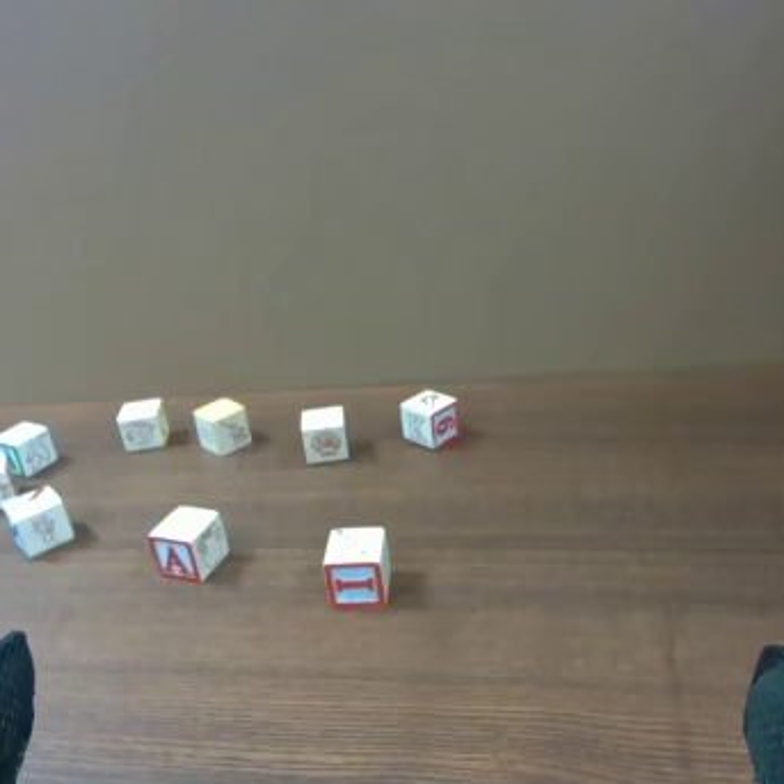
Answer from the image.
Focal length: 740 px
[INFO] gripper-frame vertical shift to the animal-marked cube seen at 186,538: 0.16 m down
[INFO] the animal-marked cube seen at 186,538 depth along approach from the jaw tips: 0.27 m
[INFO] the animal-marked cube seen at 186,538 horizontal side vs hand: left
